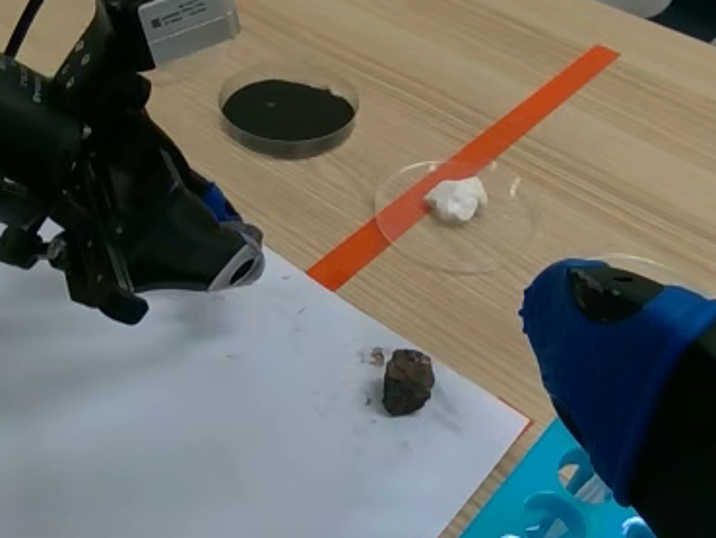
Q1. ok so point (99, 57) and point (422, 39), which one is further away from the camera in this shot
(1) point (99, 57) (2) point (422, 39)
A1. (2)

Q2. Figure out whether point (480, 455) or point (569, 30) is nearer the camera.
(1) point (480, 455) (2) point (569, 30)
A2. (1)

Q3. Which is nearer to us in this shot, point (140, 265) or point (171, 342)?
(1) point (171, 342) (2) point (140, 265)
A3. (2)

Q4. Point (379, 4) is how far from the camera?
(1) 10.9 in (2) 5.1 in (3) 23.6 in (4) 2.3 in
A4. (3)

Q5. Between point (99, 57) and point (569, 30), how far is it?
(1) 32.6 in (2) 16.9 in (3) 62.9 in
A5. (2)

